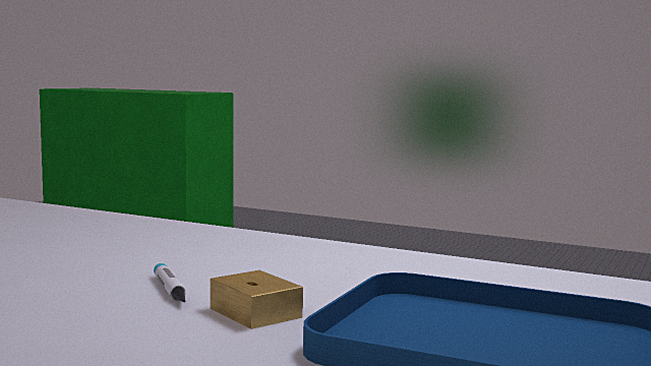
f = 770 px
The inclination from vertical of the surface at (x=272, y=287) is 89 deg.
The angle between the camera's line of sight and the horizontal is 8 deg.
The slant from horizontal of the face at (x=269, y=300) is 90 deg.
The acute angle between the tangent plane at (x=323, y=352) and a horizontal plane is 90 deg.
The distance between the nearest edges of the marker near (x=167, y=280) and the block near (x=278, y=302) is 0.021 meters.
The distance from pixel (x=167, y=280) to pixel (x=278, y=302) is 0.134 meters.
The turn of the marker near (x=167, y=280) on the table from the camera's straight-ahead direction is 22 deg.
